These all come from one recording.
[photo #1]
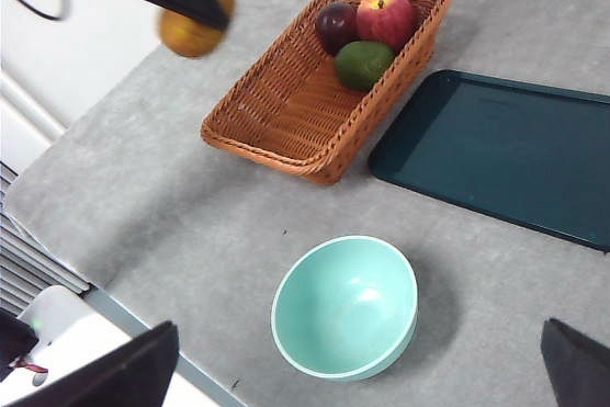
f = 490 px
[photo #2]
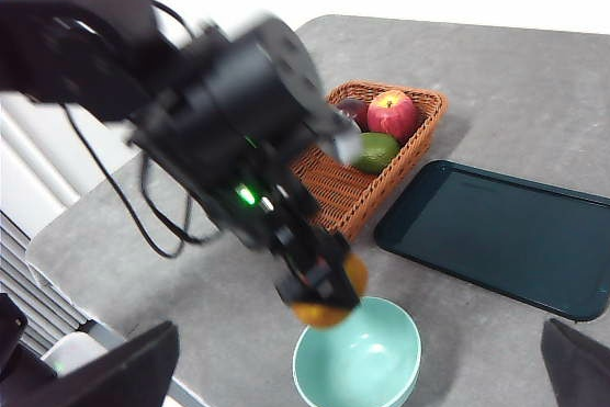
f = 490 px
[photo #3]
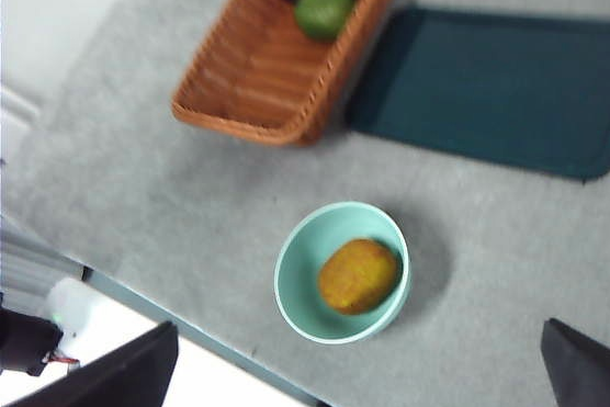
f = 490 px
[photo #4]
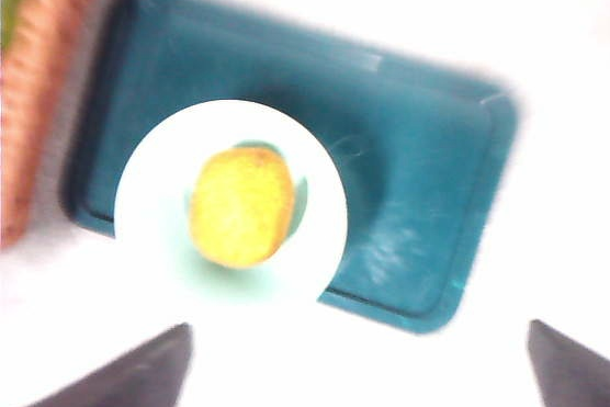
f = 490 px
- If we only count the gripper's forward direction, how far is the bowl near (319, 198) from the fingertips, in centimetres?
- 15.9 cm
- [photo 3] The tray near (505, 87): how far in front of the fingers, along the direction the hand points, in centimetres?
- 37.6 cm
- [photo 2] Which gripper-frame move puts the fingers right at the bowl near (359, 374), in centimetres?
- 0.1 cm to the left, 24.9 cm down, 29.4 cm forward
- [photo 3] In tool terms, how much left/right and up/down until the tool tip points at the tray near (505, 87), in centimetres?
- 13.7 cm to the right, 1.7 cm up
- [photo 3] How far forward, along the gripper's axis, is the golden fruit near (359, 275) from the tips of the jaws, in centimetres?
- 26.2 cm
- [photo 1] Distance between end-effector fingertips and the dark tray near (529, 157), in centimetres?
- 39.2 cm
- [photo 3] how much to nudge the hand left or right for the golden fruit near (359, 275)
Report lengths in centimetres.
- 0.1 cm to the left
